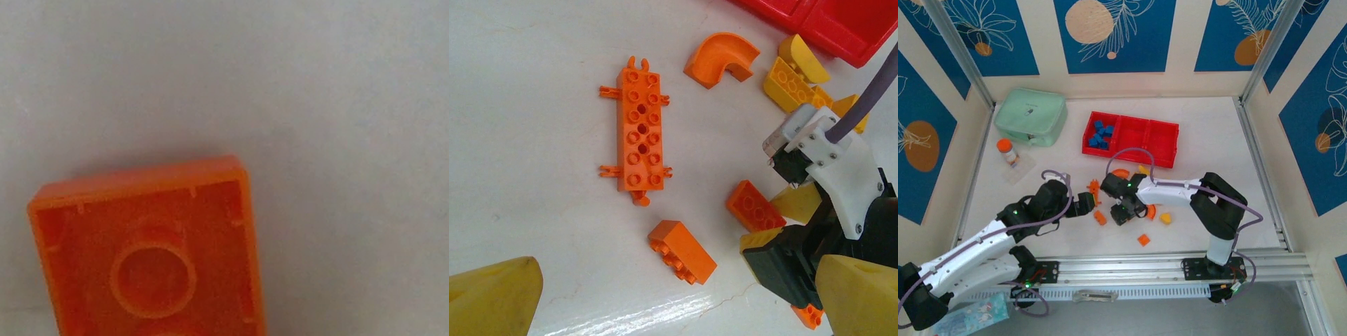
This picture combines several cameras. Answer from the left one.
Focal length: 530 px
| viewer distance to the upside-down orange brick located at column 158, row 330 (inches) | 3.2 |
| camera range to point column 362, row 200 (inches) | 3.6 |
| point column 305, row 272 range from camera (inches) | 3.7 |
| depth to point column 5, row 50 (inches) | 3.1 |
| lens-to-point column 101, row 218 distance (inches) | 3.1 |
